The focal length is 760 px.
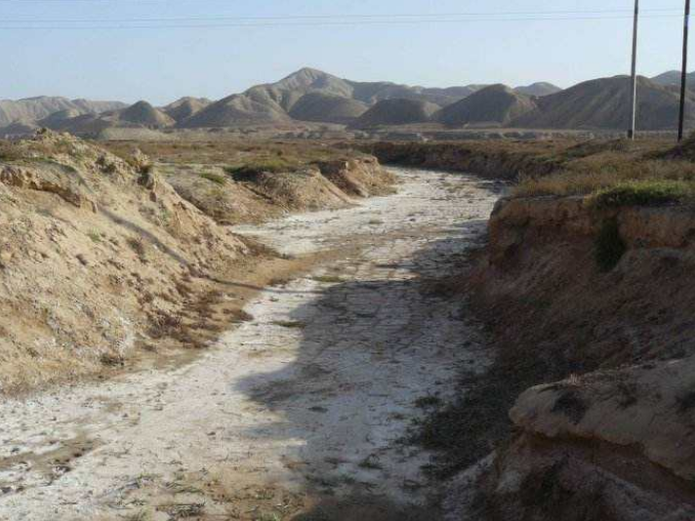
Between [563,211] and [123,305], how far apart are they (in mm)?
7254

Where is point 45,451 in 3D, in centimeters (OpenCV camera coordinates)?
(-294, 185, 741)

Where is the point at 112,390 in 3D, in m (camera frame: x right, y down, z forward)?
(-2.82, 1.57, 9.16)

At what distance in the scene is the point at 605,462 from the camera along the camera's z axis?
209 inches

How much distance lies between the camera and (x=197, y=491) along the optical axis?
22.1 ft

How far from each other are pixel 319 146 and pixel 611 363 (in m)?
59.1

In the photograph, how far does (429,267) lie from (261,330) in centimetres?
642

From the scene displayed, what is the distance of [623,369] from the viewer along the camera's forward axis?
6.12m

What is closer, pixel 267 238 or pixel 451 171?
pixel 267 238

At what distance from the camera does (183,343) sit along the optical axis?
11.2 m

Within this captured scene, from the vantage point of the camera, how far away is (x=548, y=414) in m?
5.87

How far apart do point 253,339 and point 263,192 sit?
1787 cm

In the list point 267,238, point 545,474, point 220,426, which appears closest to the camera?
point 545,474

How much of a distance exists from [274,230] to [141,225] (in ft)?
27.0

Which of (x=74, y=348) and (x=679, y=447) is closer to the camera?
(x=679, y=447)

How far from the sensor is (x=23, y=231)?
1146cm

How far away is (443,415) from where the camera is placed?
851 cm

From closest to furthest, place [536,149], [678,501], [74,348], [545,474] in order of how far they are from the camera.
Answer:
[678,501]
[545,474]
[74,348]
[536,149]

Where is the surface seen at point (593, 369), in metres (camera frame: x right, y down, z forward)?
(2.74, 1.21, 8.48)

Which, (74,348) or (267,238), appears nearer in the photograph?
(74,348)

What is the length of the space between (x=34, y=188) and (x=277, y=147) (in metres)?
45.2

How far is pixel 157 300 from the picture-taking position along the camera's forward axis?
41.1 ft

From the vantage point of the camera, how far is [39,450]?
742cm
